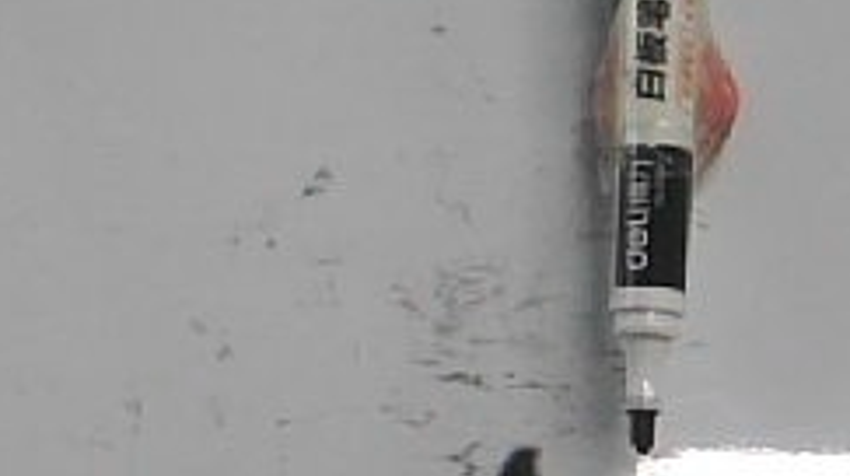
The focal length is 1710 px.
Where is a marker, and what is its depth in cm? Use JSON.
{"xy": [662, 64], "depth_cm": 33.1}
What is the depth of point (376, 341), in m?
0.35
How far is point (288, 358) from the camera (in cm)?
34.7
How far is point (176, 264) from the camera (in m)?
0.35
